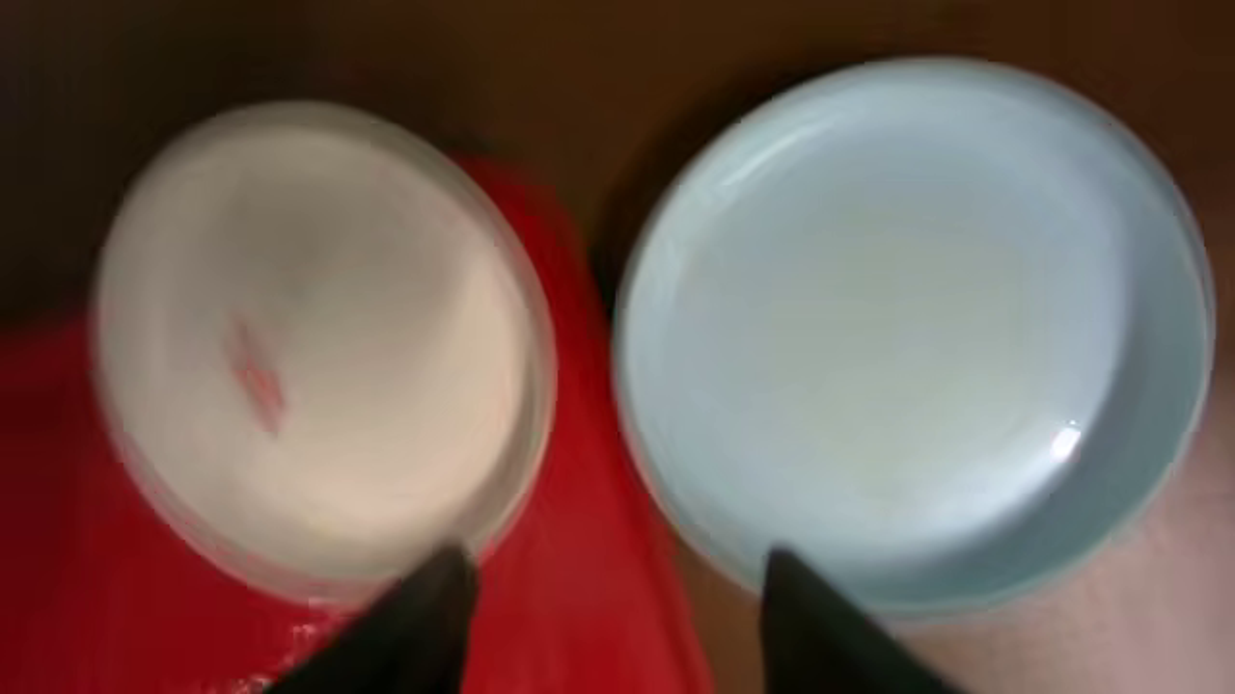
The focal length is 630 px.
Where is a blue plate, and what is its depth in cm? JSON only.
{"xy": [907, 317], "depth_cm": 22.7}
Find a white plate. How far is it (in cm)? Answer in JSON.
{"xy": [317, 347], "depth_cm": 26.6}
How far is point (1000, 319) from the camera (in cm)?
22.2
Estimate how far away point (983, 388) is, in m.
0.226
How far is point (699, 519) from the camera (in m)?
0.240
